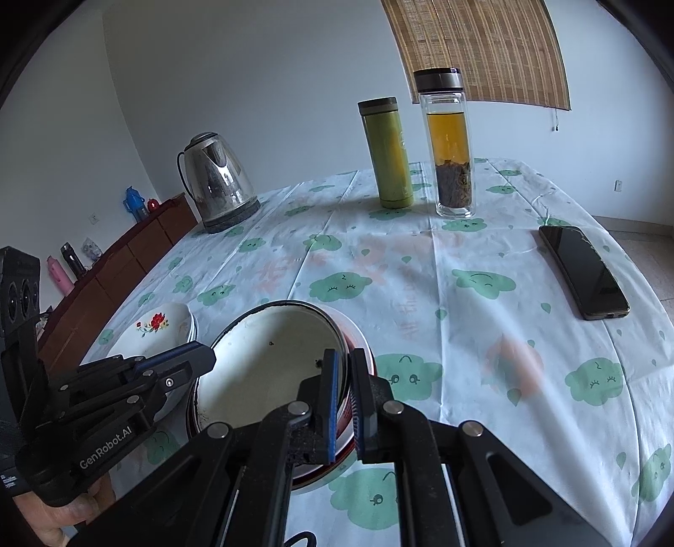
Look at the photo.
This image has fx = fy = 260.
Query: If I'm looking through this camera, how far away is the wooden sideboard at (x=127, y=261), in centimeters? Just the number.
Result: 152.6
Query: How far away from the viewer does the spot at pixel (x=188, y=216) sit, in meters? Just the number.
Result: 2.159
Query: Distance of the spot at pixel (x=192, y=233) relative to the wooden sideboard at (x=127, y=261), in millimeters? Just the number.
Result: 1510
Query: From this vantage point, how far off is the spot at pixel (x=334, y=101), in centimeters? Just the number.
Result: 134.4
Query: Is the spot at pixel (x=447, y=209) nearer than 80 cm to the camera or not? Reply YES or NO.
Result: YES
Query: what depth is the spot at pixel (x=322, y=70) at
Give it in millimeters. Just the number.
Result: 1198
